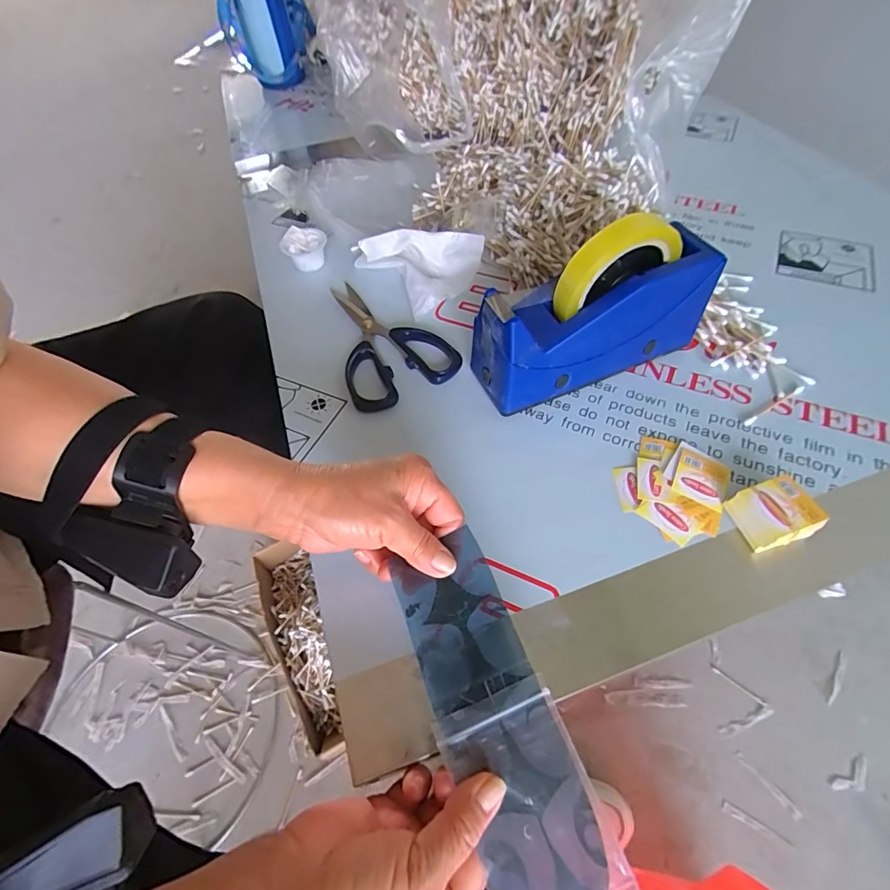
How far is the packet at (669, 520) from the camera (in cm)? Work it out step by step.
Opposite edges: (642, 500), (691, 541)
Physical size parallel to the image plane ≈ 4.8 cm
Size in the image = √((691 - 642)² + (541 - 500)²) = 64 px
Focal length ≈ 450 px
Distance from the camera = focal length × physical size / size in the image = 450 × 4.8 / 64 = 33.8 cm
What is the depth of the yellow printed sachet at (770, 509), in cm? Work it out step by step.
Opposite edges: (742, 536), (806, 492)
Physical size parallel to the image plane ≈ 5.6 cm
Size in the image = √((806 - 742)² + (536 - 492)²) = 78 px
Distance from the camera = focal length × physical size / size in the image = 450 × 5.6 / 78 = 32.3 cm
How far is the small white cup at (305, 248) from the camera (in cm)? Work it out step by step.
Opposite edges: (279, 244), (326, 244)
Physical size parallel to the image plane ≈ 5.6 cm
Size in the image = 326 - 279 = 47 px
Distance from the camera = focal length × physical size / size in the image = 450 × 5.6 / 47 = 53.6 cm
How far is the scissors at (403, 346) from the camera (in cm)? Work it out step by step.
Opposite edges: (345, 363), (462, 363)
Physical size parallel to the image plane ≈ 12.0 cm
Size in the image = 462 - 345 = 117 px
Distance from the camera = focal length × physical size / size in the image = 450 × 12.0 / 117 = 46.2 cm
